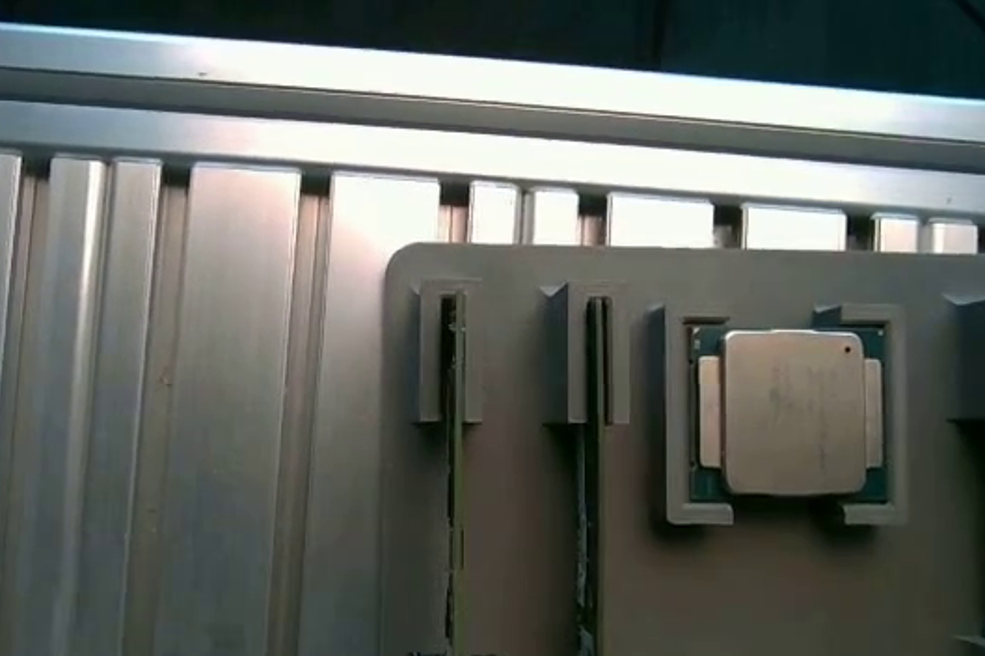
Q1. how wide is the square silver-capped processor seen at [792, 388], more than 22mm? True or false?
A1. true

